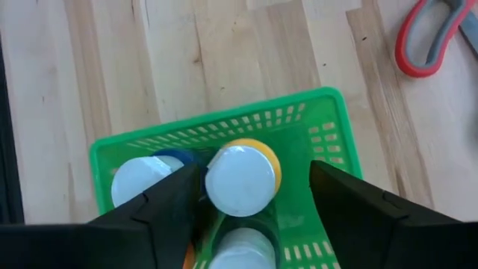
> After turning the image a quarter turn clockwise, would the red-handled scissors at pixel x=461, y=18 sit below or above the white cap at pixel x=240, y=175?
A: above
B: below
B
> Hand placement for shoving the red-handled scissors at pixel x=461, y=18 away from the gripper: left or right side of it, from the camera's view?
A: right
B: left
B
